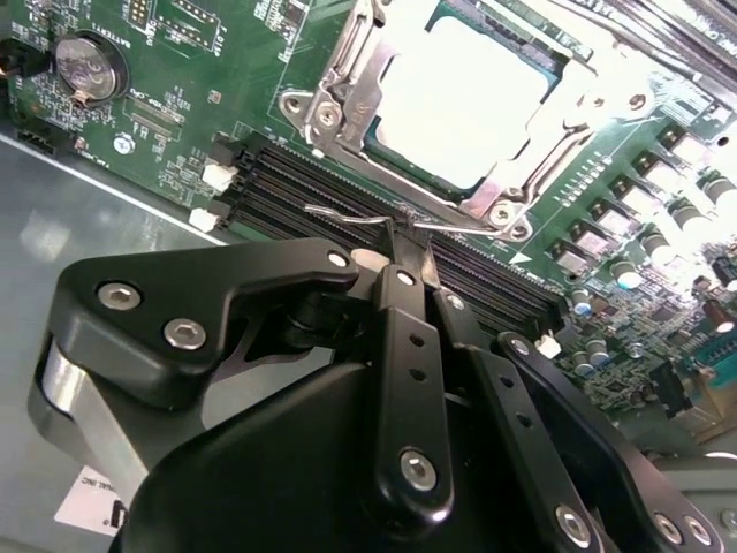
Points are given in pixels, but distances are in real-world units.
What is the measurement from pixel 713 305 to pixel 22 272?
0.809 ft

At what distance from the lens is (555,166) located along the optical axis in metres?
0.150

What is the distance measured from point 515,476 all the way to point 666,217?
0.131 m

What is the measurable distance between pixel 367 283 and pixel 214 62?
0.092 metres

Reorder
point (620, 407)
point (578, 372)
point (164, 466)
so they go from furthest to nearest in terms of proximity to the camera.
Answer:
point (620, 407) → point (578, 372) → point (164, 466)

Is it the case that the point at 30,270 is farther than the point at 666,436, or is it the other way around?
the point at 666,436

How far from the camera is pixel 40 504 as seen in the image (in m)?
0.104

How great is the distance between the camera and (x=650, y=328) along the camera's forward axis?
0.634ft

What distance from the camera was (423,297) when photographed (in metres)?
0.120

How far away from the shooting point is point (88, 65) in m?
0.149

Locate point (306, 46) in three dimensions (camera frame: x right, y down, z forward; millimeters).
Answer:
(-19, -71, 142)

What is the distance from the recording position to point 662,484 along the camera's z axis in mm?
91

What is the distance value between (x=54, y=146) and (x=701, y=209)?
237mm

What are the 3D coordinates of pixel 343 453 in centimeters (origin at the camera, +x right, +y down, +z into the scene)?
(-0.4, 2.8, 7.0)

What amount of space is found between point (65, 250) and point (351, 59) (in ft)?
0.372

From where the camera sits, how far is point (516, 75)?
0.433ft

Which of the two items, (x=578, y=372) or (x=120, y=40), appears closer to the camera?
(x=120, y=40)

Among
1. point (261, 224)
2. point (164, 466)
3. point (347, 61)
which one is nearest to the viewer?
point (164, 466)

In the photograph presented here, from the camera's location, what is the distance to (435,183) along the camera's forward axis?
0.534ft

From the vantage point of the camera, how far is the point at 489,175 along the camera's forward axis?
152 mm

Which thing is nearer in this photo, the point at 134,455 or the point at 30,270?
the point at 134,455

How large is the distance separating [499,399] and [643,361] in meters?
0.154

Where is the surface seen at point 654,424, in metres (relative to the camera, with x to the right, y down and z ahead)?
(0.133, 0.070, 0.209)
